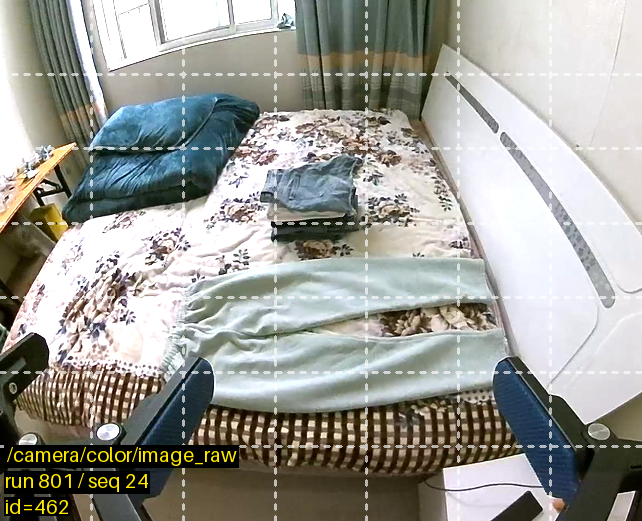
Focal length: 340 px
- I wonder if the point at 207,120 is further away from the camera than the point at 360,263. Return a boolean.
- true
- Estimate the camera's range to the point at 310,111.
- Estimated at 1.98 m.
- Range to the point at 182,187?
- Close to 1.36 m.
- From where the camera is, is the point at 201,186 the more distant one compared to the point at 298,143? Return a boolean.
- false
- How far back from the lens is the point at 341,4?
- Roughly 1.44 m from the viewpoint.
